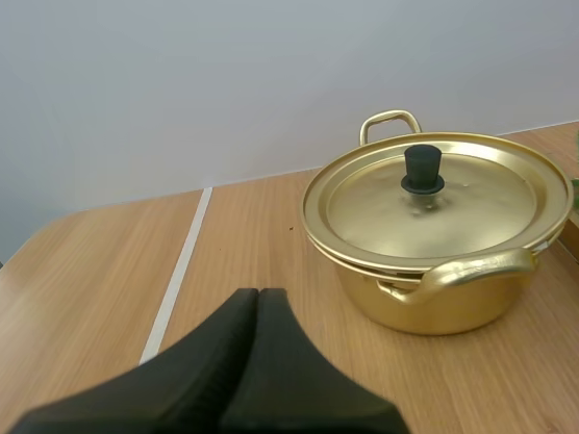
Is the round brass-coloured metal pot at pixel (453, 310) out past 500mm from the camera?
Nope.

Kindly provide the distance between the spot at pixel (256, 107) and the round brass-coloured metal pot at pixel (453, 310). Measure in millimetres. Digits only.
307

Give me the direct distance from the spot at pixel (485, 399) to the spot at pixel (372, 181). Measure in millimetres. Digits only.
155

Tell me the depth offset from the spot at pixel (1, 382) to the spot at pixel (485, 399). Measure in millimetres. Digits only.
-89

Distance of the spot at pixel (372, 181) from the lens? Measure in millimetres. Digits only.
297

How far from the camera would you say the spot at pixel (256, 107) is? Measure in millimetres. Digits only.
446

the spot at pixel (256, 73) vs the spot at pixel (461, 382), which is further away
spot at pixel (256, 73)

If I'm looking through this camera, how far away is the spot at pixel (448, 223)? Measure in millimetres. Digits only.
234

